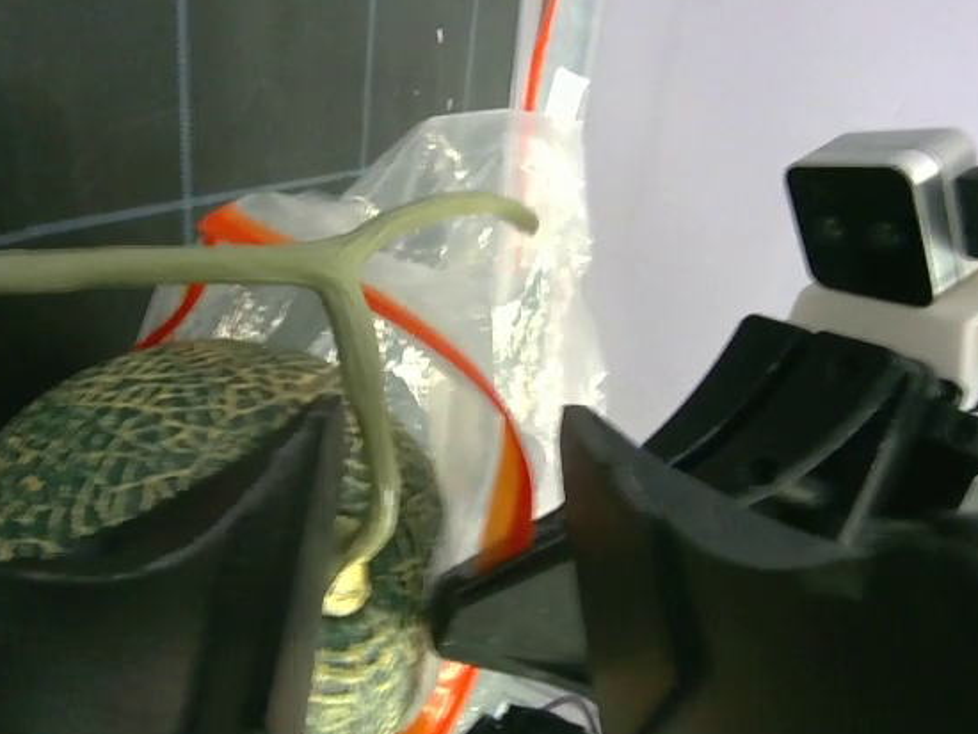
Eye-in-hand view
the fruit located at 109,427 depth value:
0.129 m.
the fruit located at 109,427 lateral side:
Left.
